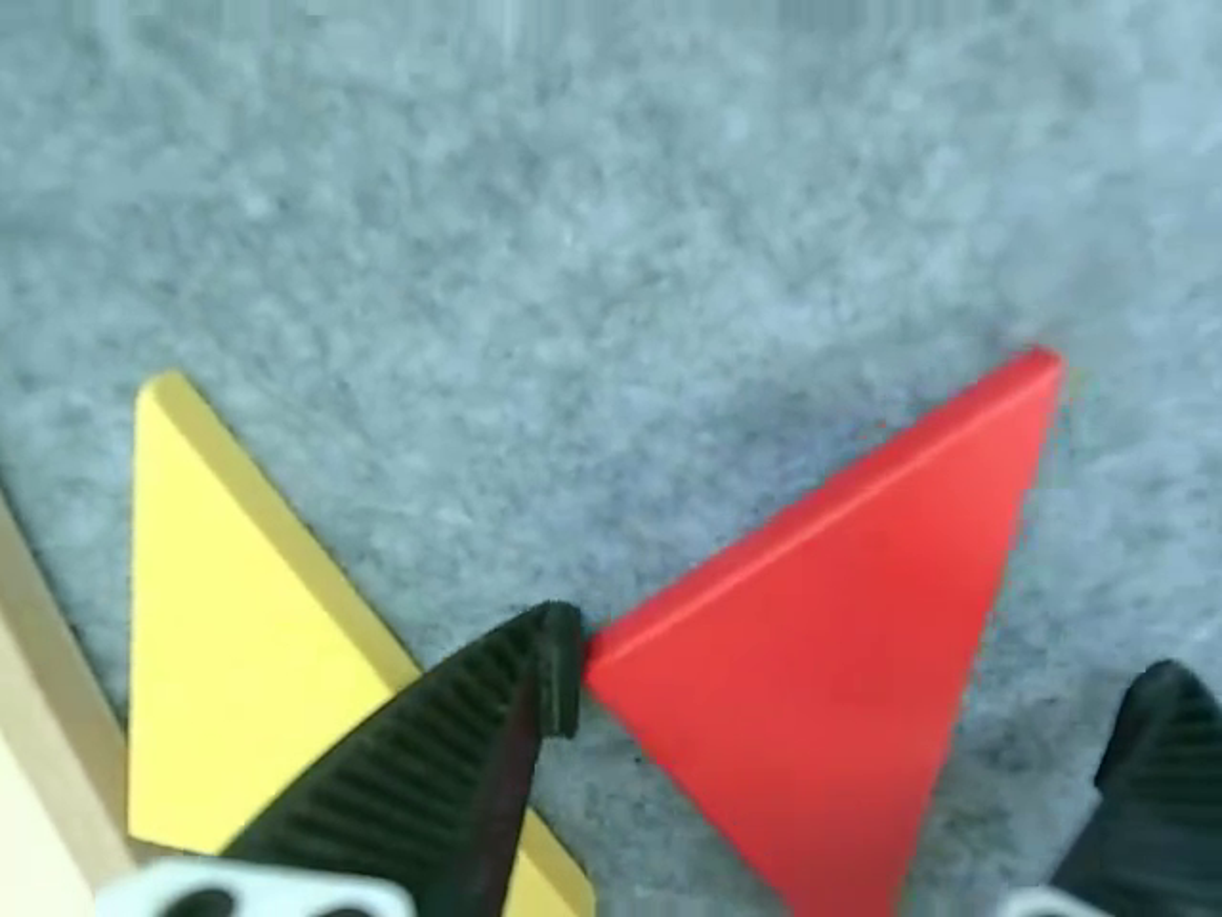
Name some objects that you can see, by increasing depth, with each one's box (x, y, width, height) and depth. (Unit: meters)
red triangle block: [586, 350, 476, 567], 0.108 m
yellow triangle block: [128, 373, 466, 544], 0.110 m

